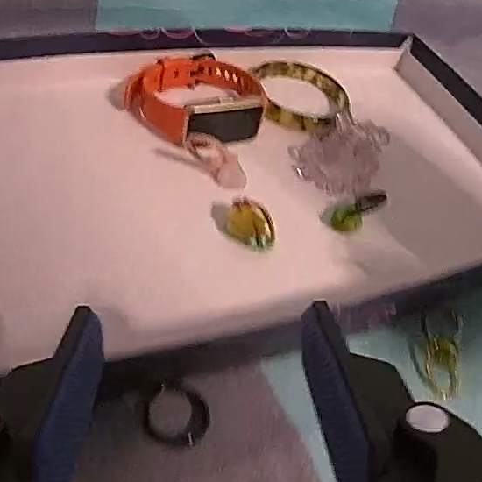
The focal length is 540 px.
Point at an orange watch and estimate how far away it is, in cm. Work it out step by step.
Position in the image: (227, 118)
Opposite edges: (123, 100), (265, 97)
Size in the image = √((265 − 123)² + (100 − 97)²) = 142 px
Real size ≈ 7.3 cm
Depth = focal length × real size / size in the image = 540 × 7.3 / 142 = 27.8 cm
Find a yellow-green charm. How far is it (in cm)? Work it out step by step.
Position in the image: (246, 221)
Opposite edges: (226, 211), (274, 235)
Size in the image = √((274 − 226)² + (235 − 211)²) = 54 px
Real size ≈ 2.4 cm
Depth = focal length × real size / size in the image = 540 × 2.4 / 54 = 24.0 cm
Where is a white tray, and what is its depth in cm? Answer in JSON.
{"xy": [86, 209], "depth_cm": 22.5}
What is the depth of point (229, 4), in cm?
37.0
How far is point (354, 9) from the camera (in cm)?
41.0
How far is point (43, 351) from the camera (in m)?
0.174
